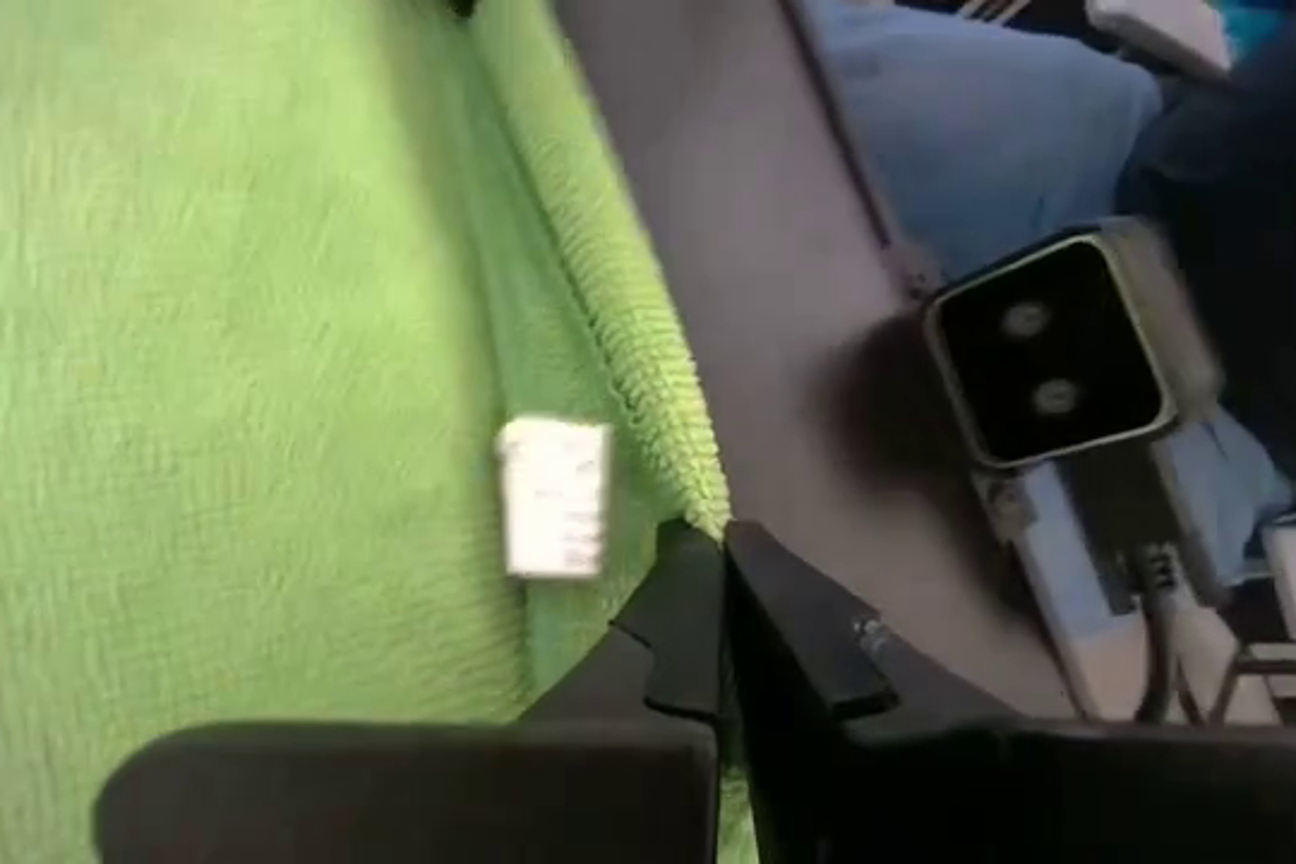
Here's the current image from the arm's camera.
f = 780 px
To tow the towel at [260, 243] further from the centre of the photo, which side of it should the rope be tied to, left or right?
Left
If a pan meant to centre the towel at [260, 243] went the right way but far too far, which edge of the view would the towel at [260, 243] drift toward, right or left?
Right
